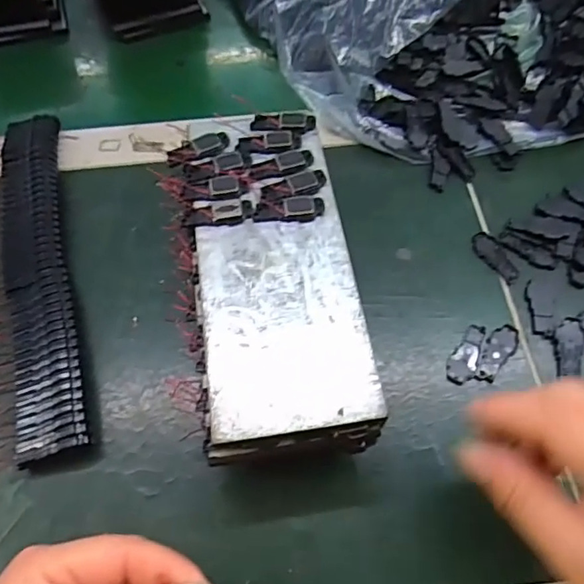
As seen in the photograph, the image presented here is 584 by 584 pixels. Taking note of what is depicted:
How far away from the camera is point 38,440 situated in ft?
0.913

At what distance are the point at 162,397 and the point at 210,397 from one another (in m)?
0.072

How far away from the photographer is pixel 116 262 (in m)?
0.346

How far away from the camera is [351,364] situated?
0.810ft

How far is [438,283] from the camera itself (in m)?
0.334

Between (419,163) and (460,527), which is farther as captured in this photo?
(419,163)

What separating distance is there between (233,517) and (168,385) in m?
0.082

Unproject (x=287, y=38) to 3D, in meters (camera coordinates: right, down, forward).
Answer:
(-0.003, -0.198, 0.408)

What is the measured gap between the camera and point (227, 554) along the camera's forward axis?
262mm

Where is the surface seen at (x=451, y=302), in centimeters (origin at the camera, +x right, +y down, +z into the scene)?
(10.0, 0.6, 32.6)

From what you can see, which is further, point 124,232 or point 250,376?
point 124,232

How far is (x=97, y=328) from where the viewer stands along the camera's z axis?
323 millimetres

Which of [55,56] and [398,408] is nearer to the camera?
[398,408]

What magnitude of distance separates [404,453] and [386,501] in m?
0.027

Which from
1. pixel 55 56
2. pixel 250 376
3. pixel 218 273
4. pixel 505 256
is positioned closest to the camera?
pixel 250 376

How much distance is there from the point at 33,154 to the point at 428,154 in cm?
28.3

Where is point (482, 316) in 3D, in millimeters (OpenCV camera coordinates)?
(117, 15, 321)

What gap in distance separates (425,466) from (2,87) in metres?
0.506

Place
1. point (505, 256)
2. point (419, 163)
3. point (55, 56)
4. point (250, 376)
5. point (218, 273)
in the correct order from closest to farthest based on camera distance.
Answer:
point (250, 376) → point (218, 273) → point (505, 256) → point (419, 163) → point (55, 56)

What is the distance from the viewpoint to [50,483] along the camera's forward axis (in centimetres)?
27.3

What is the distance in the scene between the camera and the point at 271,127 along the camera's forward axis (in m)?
0.320

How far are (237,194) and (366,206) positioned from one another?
10.8 cm

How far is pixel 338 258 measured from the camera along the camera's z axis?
276 mm
